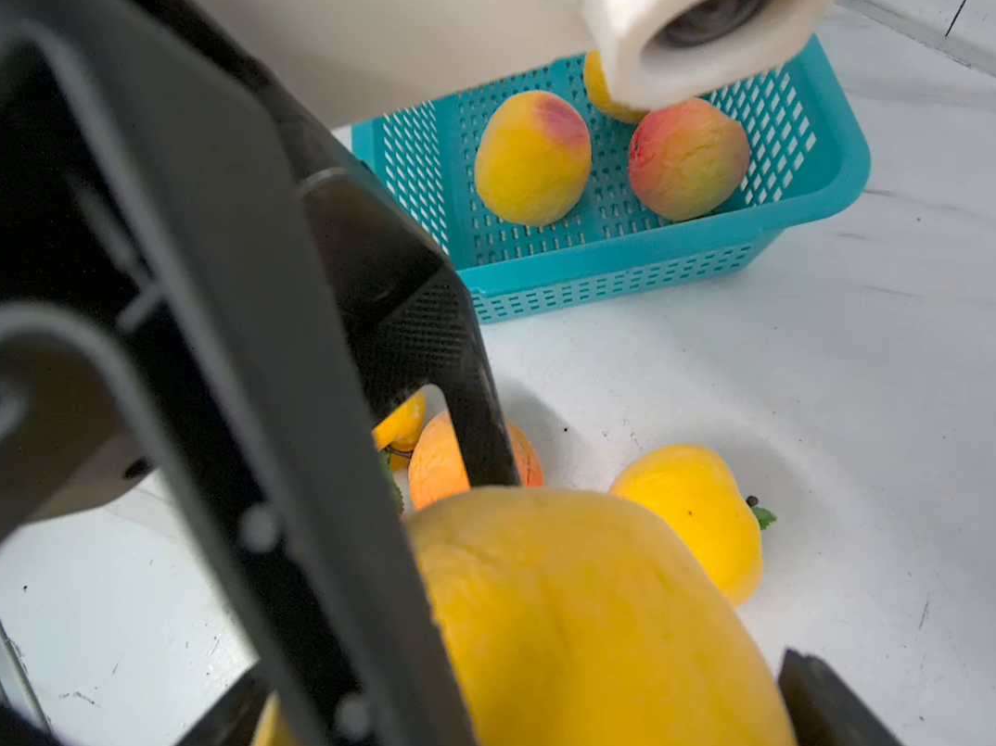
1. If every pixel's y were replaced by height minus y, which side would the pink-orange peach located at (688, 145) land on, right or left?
right
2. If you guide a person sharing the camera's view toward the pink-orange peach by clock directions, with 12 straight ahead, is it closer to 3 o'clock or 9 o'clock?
3 o'clock
